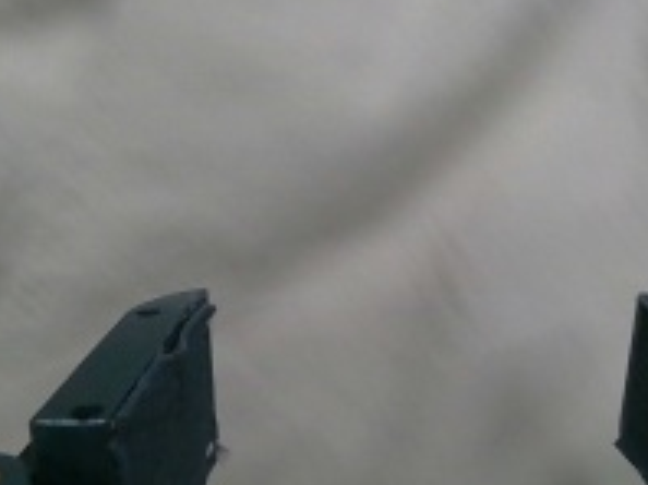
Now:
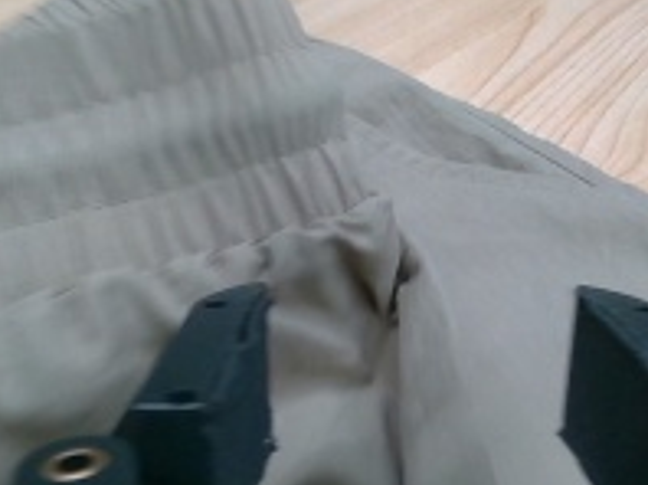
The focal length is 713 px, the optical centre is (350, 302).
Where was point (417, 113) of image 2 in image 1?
out of view
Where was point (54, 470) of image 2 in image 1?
on the gripper
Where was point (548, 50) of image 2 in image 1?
out of view
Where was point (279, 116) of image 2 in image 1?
out of view
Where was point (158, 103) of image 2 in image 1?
out of view
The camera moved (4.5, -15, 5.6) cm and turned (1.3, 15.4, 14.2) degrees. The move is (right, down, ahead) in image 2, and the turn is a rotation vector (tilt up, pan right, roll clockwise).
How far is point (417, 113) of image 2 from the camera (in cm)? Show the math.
In image 1: out of view, so can't triangulate
Depth by eye ≈ 23.6 cm
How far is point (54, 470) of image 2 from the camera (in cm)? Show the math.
In image 1: it moves with the camera, so can't triangulate
Depth by eye ≈ 6.8 cm
